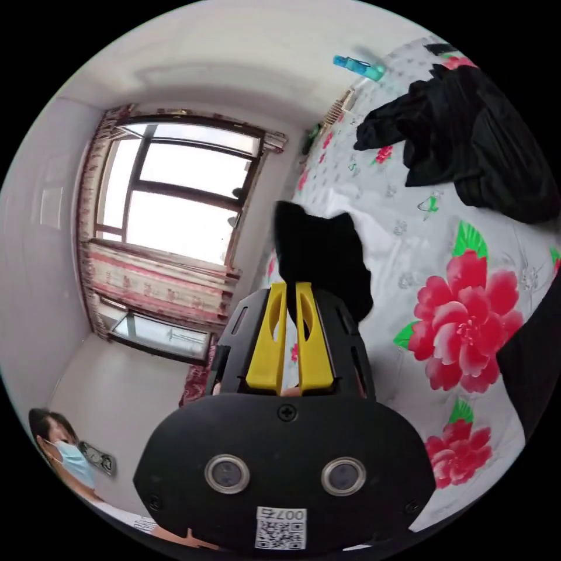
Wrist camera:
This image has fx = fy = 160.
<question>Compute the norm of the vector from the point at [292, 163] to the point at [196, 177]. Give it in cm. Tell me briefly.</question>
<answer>Measured in 3D, the distance from the point at [292, 163] to the point at [196, 177] is 121.8 cm.</answer>
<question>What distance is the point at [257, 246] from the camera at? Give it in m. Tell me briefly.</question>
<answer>Measured from the camera, the point at [257, 246] is 1.765 m away.</answer>
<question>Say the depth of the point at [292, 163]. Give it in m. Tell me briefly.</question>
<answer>The point at [292, 163] appears at a camera distance of 1.567 m.</answer>
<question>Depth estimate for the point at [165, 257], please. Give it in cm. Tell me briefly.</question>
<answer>In camera coordinates, the point at [165, 257] has a depth of 157.2 cm.</answer>
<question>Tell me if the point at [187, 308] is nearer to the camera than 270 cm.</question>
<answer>Yep.</answer>
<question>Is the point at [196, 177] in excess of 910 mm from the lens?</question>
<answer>Yep.</answer>
